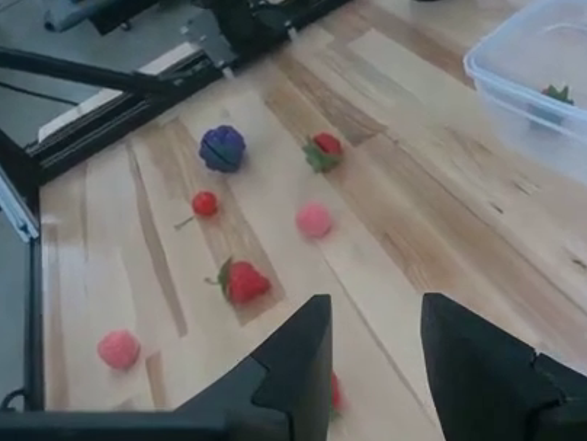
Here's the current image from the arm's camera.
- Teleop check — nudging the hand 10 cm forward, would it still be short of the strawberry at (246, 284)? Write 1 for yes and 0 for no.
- 1
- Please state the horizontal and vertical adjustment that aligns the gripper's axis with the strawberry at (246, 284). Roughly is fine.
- 8 cm to the left, 13 cm down.
